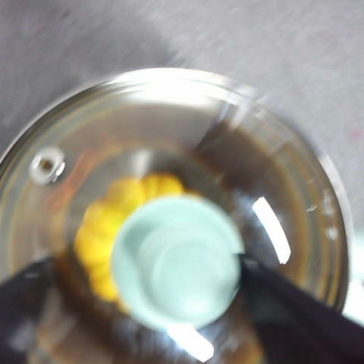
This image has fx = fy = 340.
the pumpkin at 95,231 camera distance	0.171 m
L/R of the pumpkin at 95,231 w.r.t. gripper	left
